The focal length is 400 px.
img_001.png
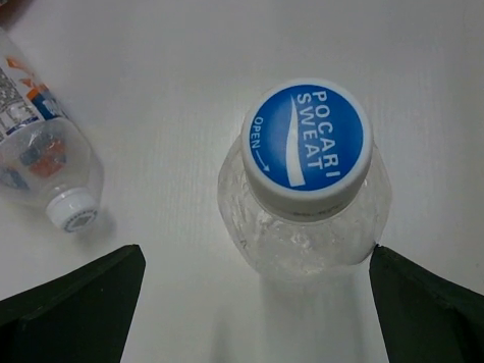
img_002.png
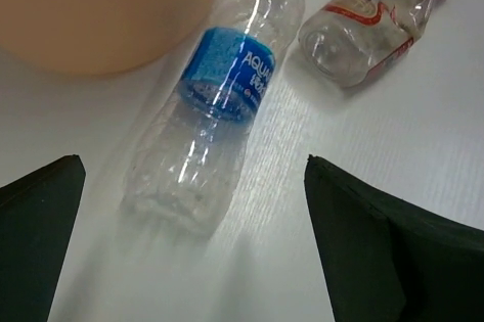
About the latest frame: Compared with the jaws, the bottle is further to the right in the image.
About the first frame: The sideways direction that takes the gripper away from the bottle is right.
